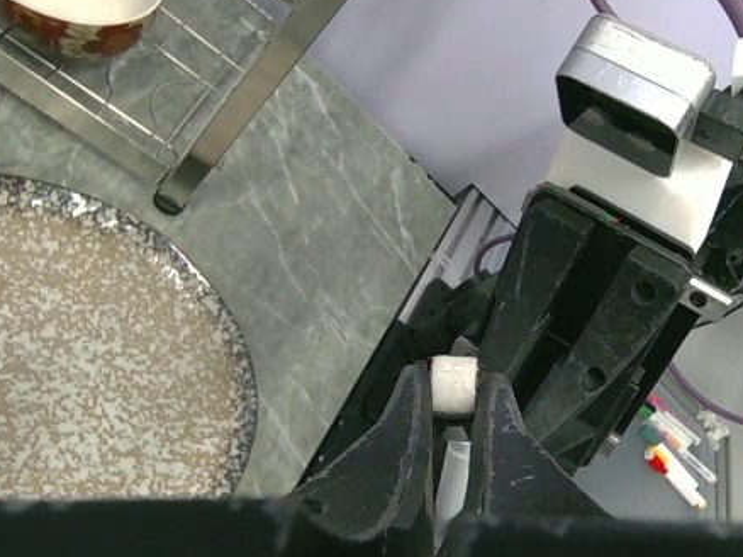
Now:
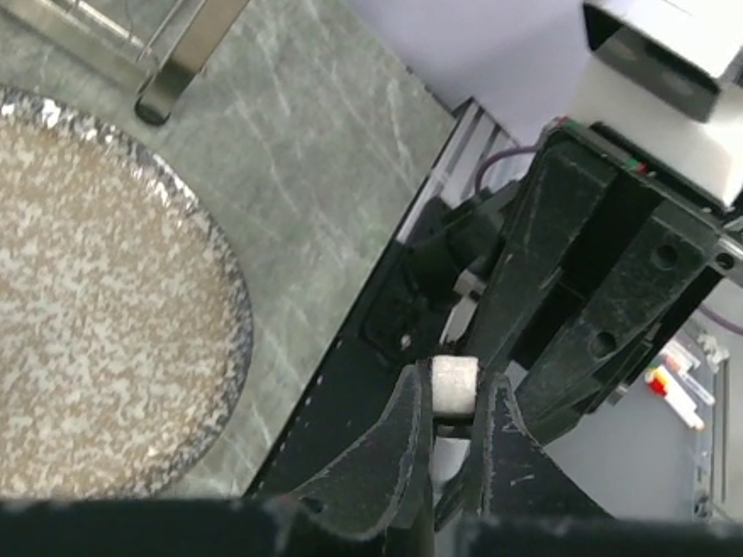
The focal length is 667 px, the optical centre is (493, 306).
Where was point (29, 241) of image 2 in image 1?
[48, 324]
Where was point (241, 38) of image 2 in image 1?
[255, 132]
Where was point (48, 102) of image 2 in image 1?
[74, 195]
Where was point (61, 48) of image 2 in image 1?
[89, 145]
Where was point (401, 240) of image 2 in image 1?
[402, 321]
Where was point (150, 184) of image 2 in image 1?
[164, 269]
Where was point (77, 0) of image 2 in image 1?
[106, 103]
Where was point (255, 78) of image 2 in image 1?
[266, 170]
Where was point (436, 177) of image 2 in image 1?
[437, 260]
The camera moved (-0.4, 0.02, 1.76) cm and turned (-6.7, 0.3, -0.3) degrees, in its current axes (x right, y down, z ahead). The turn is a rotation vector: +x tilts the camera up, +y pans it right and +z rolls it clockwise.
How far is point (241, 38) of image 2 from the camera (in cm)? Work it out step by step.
In image 1: (255, 132)
Lens distortion: small
With the camera's turn undone = (255, 132) rotated by (6.7, -0.3, 0.3) degrees = (243, 44)
Shift in y = 44 - 38 = 6 px, too small to triangulate
Depth: about 58.5 cm
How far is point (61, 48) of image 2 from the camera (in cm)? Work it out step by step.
In image 1: (89, 145)
Lens distortion: small
With the camera's turn undone = (89, 145) rotated by (6.7, -0.3, 0.3) degrees = (70, 57)
Shift in x = 70 - 61 = 9 px, too small to triangulate
Depth: about 46.1 cm
